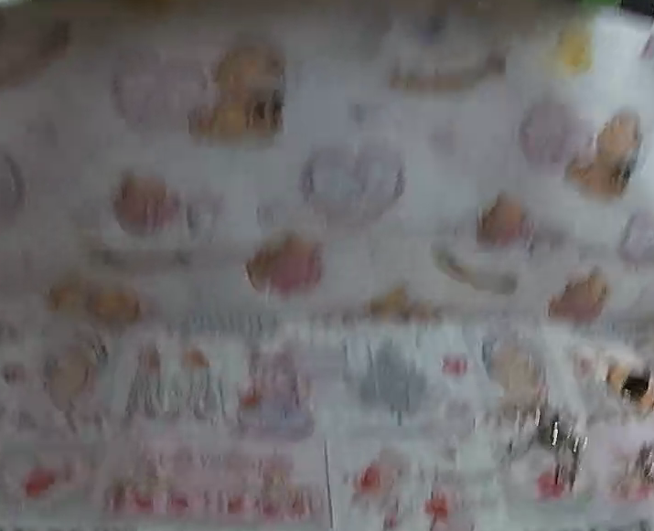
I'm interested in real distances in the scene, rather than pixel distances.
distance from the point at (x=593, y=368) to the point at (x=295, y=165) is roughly fifteen centimetres
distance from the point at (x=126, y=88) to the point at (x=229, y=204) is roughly five centimetres
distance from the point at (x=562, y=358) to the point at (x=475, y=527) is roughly nine centimetres
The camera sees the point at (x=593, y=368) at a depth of twenty-two centimetres.
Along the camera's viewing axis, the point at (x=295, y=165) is nineteen centimetres out.
